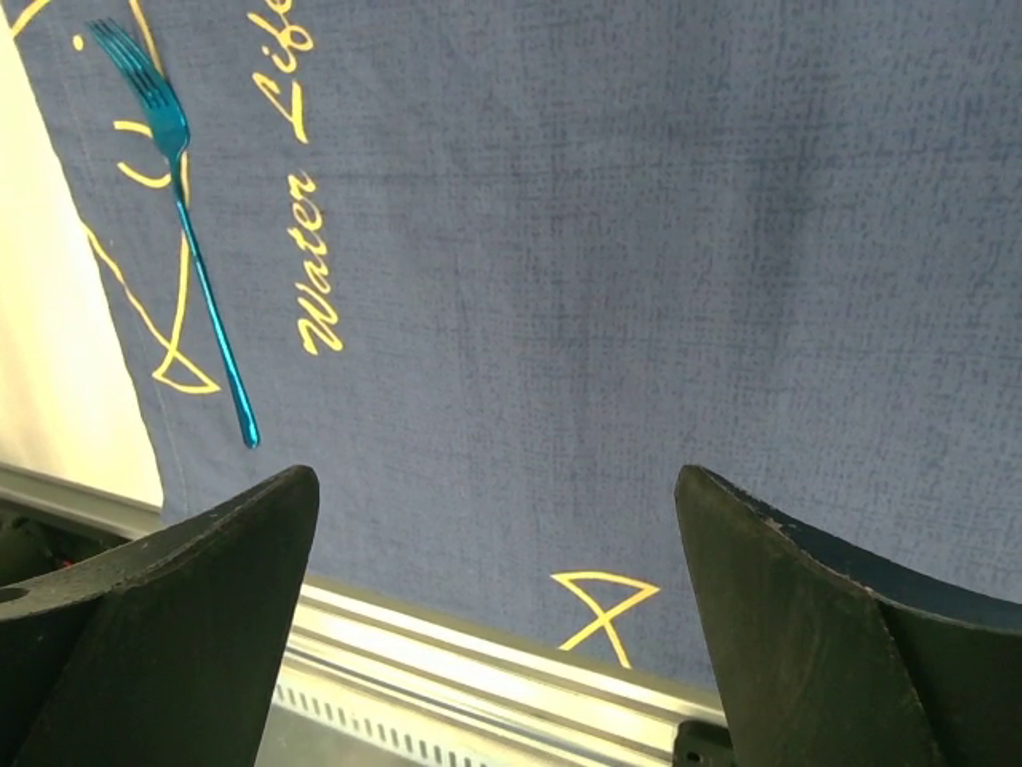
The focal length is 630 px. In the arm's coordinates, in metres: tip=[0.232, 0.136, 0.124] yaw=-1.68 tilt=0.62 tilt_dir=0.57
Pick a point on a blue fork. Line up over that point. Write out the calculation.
Blue fork: pixel (184, 224)
Going straight down, the gripper lands at: (614, 341)
Gap right in the picture ≈ -0.221 m
Gap up in the picture ≈ 0.029 m
Picture right, in the arm's axes = (cos(yaw), sin(yaw)) = (cos(-1.68), sin(-1.68)) = (-0.109, -0.994)
Picture up, in the arm's axes = (-sin(yaw), cos(yaw)) = (0.994, -0.109)
Move = gap right × picture right + gap up × picture up = -0.221 × (-0.109, -0.994) + 0.029 × (0.994, -0.109) = (0.053, 0.217) m
Target = tip + move = (0.232, 0.136) + (0.053, 0.217) = (0.285, 0.353) m
Distance to move = √(0.053² + 0.217²) = 0.223 m
Lined up before the move (within 0.02 m)? 0.223 ≥ 0.02, so no
